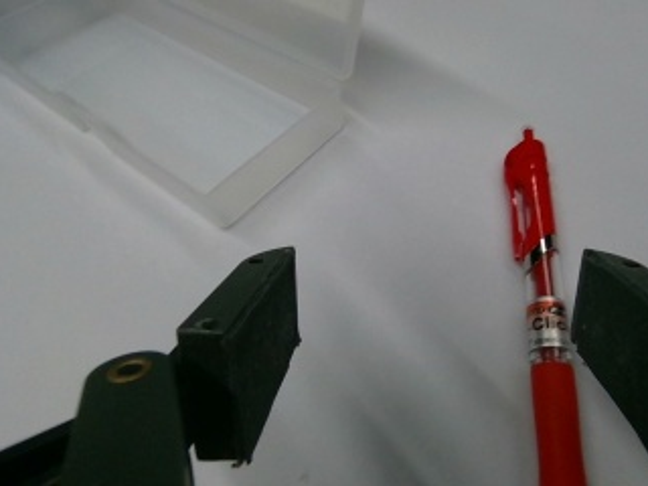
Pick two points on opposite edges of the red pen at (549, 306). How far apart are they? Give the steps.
Physical size ≈ 1.0 cm
Edge pixels: (528, 309), (564, 305)
Apparent size = √((564 − 528)² + (309 − 305)²) = 36 px
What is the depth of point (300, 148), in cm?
17.9
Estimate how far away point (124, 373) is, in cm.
6.4
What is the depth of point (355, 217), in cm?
16.0
